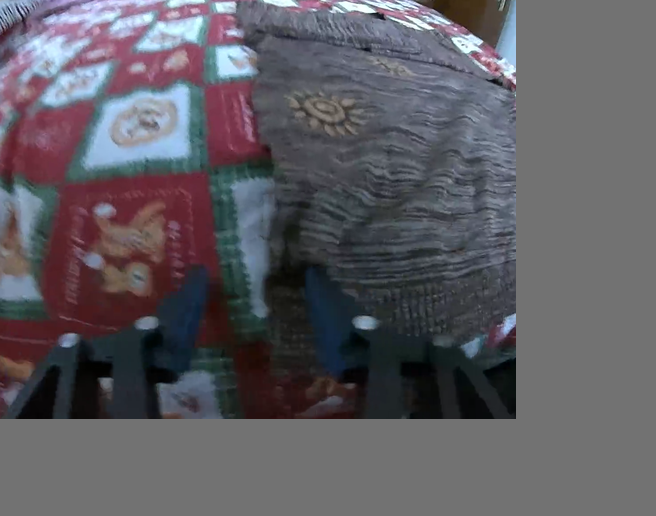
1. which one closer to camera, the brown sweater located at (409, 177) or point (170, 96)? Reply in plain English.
The brown sweater located at (409, 177), I think.
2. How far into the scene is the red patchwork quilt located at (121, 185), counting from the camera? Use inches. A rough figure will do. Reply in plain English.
6 in from the camera.
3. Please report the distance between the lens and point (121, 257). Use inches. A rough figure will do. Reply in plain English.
It's 5 in away.
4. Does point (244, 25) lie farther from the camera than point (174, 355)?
yes
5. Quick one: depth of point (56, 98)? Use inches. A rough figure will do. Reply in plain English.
About 8 in.
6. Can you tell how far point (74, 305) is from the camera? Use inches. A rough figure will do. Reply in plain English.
That's 4 in.
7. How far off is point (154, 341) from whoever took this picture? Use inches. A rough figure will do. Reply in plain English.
Somewhere near 3 in.
